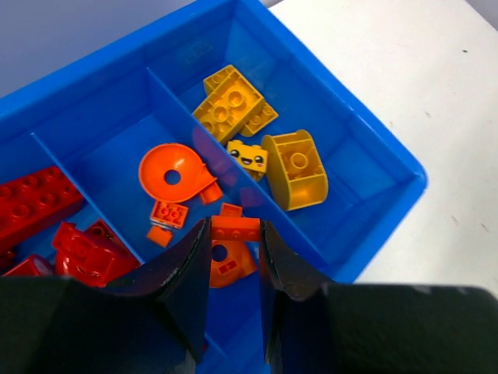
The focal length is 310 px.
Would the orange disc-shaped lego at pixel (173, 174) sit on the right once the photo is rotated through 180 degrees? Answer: Yes.
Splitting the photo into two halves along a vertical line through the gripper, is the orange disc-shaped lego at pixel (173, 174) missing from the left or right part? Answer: Right.
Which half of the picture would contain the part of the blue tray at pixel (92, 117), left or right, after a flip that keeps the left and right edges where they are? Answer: Left.
